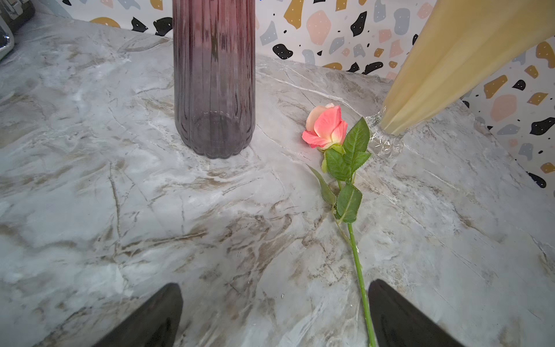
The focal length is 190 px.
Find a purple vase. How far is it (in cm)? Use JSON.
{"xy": [212, 24], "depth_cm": 16.0}
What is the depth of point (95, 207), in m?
0.20
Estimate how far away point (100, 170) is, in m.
0.22
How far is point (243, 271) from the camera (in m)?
0.20
